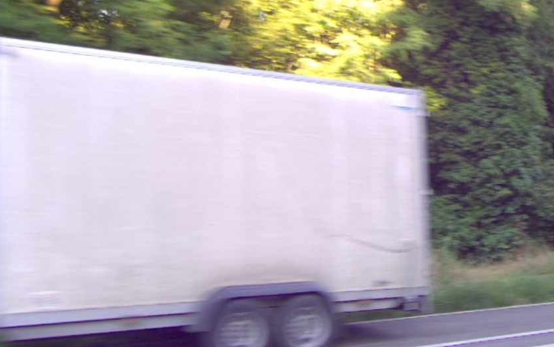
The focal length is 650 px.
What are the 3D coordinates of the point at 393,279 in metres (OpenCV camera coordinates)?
(1.33, 1.15, 7.22)

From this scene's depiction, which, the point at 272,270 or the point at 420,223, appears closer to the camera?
the point at 272,270

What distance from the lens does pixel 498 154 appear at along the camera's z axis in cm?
1653

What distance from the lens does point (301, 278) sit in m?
6.63

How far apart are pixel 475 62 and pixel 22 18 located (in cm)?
1091

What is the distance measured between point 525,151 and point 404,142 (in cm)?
1044

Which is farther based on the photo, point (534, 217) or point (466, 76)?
point (534, 217)

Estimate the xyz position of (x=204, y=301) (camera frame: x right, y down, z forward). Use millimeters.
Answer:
(-655, 1135, 6066)

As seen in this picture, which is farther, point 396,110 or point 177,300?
point 396,110

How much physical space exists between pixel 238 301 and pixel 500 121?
12.2m

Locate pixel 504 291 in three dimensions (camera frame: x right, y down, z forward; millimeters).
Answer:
(3781, 1879, 10452)

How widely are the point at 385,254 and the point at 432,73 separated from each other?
11.8m

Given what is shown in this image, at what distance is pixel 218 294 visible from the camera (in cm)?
617

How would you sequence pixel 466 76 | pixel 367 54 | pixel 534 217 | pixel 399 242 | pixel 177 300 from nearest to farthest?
pixel 177 300, pixel 399 242, pixel 367 54, pixel 466 76, pixel 534 217

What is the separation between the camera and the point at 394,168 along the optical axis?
24.2 feet

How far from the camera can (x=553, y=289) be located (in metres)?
11.1

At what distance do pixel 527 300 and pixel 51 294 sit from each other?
24.8 ft

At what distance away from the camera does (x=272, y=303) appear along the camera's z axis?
6.47 metres

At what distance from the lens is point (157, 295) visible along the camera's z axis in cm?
599

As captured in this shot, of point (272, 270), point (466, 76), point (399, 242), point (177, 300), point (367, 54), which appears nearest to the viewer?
point (177, 300)

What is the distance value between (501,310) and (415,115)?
133 inches

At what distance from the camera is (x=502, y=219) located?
17.3m

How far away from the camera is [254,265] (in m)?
6.47
